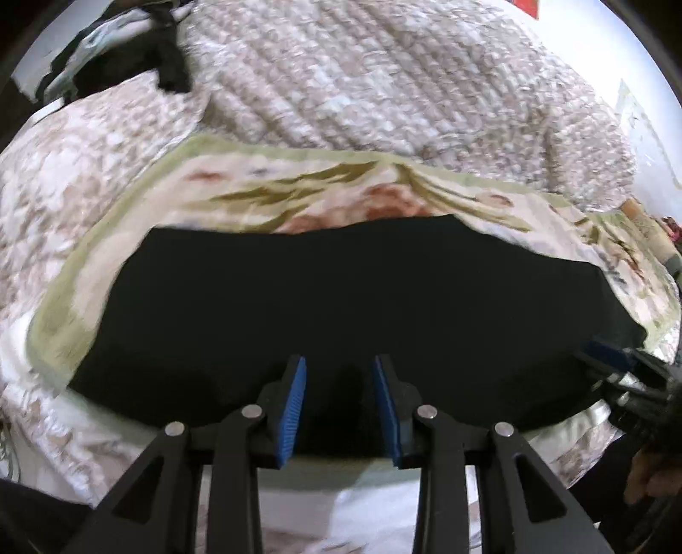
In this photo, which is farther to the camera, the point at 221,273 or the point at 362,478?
the point at 221,273

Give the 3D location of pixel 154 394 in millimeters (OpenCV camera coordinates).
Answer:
(-104, 58, 114)

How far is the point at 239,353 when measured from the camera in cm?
14.1

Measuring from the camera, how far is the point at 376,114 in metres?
0.428

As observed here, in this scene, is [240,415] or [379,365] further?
[379,365]

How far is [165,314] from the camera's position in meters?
0.148

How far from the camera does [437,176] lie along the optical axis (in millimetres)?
426

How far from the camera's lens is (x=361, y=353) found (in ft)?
0.490

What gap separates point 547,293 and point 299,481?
0.278 meters

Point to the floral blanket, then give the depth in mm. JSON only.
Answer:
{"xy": [128, 239], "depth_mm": 188}

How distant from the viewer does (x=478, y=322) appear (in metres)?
0.174

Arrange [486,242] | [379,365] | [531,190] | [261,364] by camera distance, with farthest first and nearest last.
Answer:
[531,190] → [486,242] → [261,364] → [379,365]

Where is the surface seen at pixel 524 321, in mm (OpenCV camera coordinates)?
(158, 24, 180)

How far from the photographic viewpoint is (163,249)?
186 millimetres

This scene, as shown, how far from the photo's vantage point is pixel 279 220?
262 mm

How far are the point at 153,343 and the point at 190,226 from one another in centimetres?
13.3

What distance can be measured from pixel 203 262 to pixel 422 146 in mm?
487

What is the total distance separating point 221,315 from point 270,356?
0.144ft
